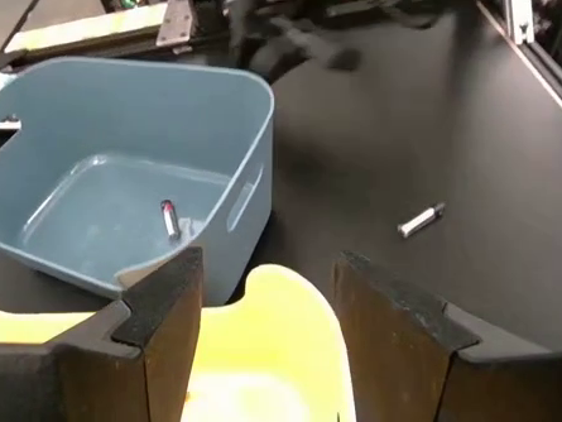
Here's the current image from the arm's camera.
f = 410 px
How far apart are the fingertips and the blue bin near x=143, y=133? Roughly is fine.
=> I estimate 0.35 metres.
